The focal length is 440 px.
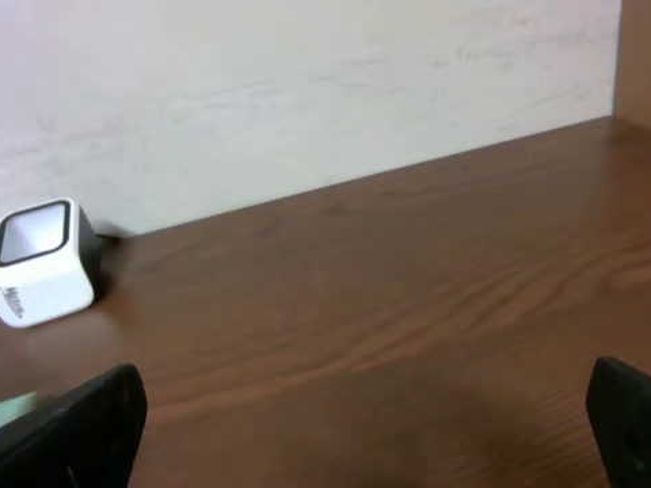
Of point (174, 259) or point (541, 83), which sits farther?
point (541, 83)

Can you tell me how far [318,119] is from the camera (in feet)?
1.92

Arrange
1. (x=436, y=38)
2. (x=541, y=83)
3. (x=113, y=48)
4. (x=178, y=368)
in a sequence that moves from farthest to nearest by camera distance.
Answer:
(x=541, y=83) → (x=436, y=38) → (x=113, y=48) → (x=178, y=368)

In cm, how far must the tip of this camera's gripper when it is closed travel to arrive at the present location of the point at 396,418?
21.0

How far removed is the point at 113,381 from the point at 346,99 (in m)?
0.54

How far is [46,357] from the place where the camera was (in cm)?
42.6

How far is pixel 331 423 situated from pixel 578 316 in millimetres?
204

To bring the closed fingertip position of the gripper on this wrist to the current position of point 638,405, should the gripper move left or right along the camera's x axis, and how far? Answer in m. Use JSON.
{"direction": "right", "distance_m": 0.050}

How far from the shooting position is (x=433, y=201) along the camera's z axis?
533 millimetres

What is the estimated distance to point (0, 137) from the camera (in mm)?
528

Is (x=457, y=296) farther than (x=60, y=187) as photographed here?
No

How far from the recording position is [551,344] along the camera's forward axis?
0.31 meters

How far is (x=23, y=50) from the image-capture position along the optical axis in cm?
49.2

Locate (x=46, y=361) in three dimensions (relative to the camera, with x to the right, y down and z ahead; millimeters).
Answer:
(-254, 107, 419)

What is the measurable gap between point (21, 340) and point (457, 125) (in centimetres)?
58.6

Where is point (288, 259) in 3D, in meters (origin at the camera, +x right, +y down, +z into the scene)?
(-0.040, 0.017, 0.485)

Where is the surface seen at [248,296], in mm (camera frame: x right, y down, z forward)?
(-74, 51, 441)

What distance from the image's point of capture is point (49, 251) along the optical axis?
0.46 metres

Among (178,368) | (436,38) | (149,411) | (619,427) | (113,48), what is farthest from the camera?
(436,38)

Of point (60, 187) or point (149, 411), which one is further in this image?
point (60, 187)

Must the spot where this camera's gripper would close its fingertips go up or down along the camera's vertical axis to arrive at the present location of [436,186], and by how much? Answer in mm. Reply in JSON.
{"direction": "up", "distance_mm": 110}

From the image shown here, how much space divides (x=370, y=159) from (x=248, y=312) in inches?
12.14

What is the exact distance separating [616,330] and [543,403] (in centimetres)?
9.1

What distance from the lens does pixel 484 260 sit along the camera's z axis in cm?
41.1

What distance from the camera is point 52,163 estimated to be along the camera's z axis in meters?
0.55

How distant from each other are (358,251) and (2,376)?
0.35 meters

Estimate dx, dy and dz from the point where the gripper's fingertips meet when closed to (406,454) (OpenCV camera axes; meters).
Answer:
(0.042, 0.093, 0.168)
